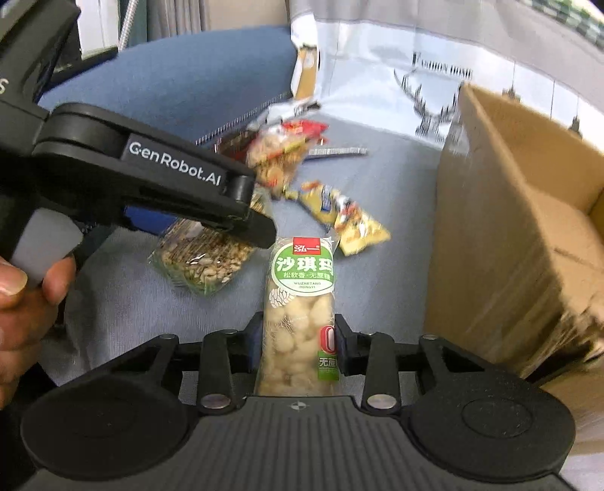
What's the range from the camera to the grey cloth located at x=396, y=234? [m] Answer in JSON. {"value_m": 0.255}
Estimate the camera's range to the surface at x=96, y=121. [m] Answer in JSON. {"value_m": 0.067}
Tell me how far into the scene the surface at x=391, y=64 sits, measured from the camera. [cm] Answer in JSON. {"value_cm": 45.3}
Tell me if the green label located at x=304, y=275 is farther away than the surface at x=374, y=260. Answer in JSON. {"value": false}
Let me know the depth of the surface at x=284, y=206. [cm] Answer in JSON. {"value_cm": 27.4}
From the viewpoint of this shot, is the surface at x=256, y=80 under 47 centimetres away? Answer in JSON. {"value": true}
